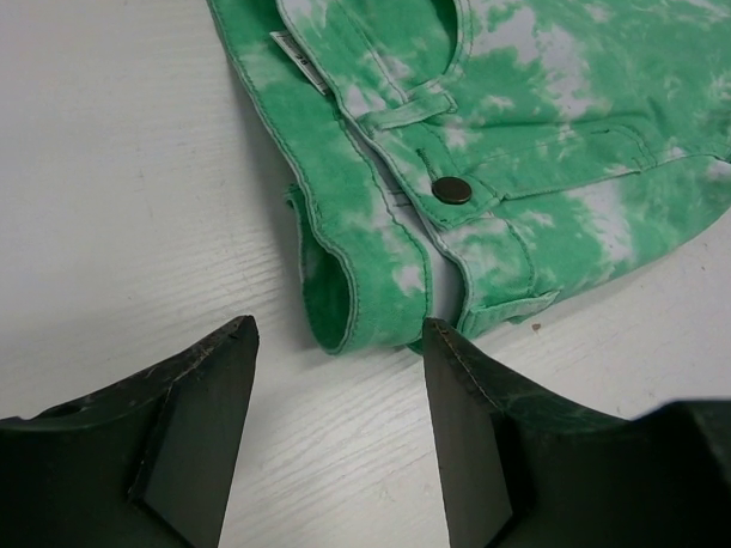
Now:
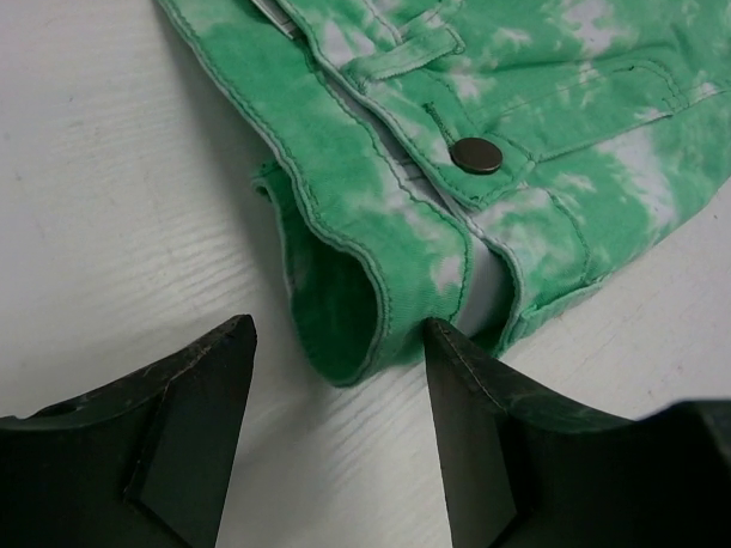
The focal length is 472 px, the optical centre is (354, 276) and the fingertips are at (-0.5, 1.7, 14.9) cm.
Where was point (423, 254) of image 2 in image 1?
[387, 262]
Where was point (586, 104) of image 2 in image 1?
[563, 158]
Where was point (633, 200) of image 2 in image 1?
[589, 237]
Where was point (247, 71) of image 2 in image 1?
[287, 117]
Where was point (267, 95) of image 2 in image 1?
[299, 135]
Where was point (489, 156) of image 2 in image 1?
[462, 191]
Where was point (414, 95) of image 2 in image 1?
[410, 142]
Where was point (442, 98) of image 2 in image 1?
[432, 146]
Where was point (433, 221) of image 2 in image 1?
[402, 240]
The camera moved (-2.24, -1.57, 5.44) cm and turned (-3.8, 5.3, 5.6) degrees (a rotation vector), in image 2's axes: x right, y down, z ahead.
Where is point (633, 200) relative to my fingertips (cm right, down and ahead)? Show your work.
In image 1: (589, 237)
Lens distortion: small
Without the rotation = (589, 237) rotated by (3.8, -5.3, -5.6) degrees = (532, 187)
Parallax in x = 532 - 633 = -101 px
Pixels from centre = 532 - 354 = 178 px
Depth = (focal length * move right - pixels from centre * move ahead) / parallax = (472 * (-2.24) - 178 * 5.44) / (-101) = (-1057.28 - 968.32) / (-101) = -2025.6 / (-101) = 20.1 cm
Right of the camera = (x - centre x) * depth / focal length = (633 - 354) * 20.1 / 472 = 11.9 cm
Down from the camera = (y - centre y) * depth / focal length = (200 - 276) * 20.1 / 472 = -3.2 cm
From the fingertips = (right, down, depth) - fingertips = (11.9, -3.2, 20.1) - (-0.5, 1.7, 14.9) = (12.4, -4.9, 5.2) cm
Between the fingers? no
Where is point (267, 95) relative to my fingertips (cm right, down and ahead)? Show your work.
In image 1: (299, 135)
Lens distortion: small
Without the rotation = (299, 135) rotated by (3.8, -5.3, -5.6) degrees = (237, 106)
Parallax in x = 237 - 267 = -30 px
Pixels from centre = 237 - 354 = -117 px
Depth = (focal length * move right - pixels from centre * move ahead) / parallax = (472 * (-2.24) - (-117) * 5.44) / (-30) = (-1057.28 - (-636.48)) / (-30) = -420.8 / (-30) = 14.0 cm
Right of the camera = (x - centre x) * depth / focal length = (267 - 354) * 14.0 / 472 = -2.6 cm
Down from the camera = (y - centre y) * depth / focal length = (95 - 276) * 14.0 / 472 = -5.4 cm
From the fingertips = (right, down, depth) - fingertips = (-2.6, -5.4, 14.0) - (-0.5, 1.7, 14.9) = (-2.1, -7.1, -0.9) cm
Between the fingers? no
